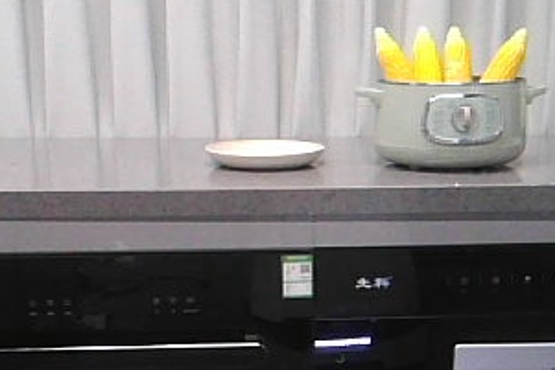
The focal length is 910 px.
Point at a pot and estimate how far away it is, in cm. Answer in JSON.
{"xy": [445, 126], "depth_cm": 134.5}
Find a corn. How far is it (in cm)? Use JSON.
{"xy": [391, 57], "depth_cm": 143.9}
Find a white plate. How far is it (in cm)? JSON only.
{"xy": [233, 153], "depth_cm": 140.8}
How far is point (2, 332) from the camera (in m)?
1.31
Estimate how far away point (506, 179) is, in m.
1.32
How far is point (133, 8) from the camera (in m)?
1.79
